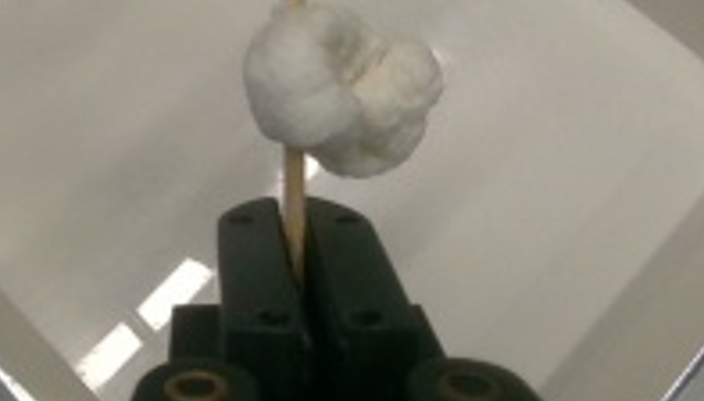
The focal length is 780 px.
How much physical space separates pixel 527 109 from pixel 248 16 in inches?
2.30

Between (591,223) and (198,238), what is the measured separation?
74mm

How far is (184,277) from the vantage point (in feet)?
0.443

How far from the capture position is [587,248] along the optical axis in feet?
0.506

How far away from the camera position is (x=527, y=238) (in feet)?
0.500

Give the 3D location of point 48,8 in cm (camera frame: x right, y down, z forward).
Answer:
(-6.1, -3.9, 14.9)

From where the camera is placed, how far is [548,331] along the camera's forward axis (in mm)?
146

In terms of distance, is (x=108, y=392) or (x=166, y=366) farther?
(x=108, y=392)

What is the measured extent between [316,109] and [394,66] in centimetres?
1.2

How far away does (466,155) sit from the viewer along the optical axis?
0.156 metres

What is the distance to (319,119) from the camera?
0.282 ft

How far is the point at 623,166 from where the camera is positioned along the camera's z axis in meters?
0.162

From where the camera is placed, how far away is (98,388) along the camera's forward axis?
0.409 feet

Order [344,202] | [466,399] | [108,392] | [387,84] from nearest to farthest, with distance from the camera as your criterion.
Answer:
[466,399], [387,84], [108,392], [344,202]

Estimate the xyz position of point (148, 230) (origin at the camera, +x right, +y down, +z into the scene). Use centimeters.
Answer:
(-3.7, 0.5, 13.7)

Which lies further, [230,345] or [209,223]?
[209,223]

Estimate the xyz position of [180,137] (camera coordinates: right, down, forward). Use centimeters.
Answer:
(-3.3, -1.2, 14.5)

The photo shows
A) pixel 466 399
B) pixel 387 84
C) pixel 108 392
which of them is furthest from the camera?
pixel 108 392

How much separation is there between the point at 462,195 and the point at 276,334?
0.081 m

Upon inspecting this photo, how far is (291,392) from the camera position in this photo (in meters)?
0.078

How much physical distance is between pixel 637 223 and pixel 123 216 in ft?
0.317

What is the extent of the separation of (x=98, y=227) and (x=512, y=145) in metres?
0.081

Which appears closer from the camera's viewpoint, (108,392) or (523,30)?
(108,392)
